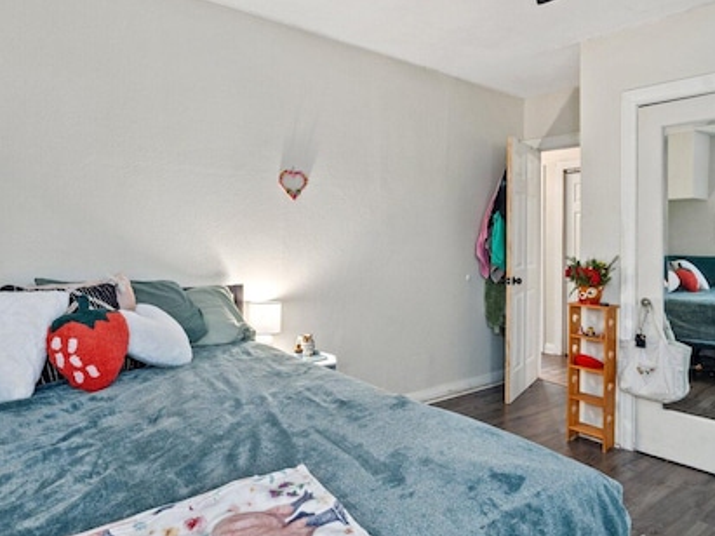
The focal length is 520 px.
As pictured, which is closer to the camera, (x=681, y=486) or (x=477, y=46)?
(x=681, y=486)

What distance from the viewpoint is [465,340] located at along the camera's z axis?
167 inches

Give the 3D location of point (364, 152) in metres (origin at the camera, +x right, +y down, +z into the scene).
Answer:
(0.05, -0.82, 3.61)

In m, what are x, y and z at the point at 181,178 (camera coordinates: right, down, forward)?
(-0.95, -0.49, 2.88)

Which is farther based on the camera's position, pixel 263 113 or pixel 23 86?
pixel 263 113

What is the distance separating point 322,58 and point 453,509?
3021 mm

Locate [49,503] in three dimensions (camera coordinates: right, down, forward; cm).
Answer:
(-61, 47, 110)

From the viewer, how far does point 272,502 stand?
1.00 meters

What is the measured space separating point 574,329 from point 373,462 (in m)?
2.44

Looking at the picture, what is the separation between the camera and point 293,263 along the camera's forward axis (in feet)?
10.9

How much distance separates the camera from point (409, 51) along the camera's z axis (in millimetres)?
3534

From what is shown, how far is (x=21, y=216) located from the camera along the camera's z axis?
2463mm

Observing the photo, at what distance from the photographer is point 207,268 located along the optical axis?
9.86ft

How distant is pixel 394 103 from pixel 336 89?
0.50m

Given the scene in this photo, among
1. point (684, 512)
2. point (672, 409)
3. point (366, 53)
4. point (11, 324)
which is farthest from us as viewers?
point (366, 53)

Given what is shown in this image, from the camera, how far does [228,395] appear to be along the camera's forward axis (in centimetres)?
178

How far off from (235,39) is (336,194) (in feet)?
3.68

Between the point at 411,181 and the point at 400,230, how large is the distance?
0.38 meters

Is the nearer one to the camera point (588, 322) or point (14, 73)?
point (14, 73)

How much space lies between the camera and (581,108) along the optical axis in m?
3.24

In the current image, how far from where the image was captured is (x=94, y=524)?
1022 mm

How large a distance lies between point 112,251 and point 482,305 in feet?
9.45

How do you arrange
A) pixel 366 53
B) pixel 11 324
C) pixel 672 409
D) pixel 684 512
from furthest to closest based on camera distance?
pixel 366 53, pixel 672 409, pixel 684 512, pixel 11 324
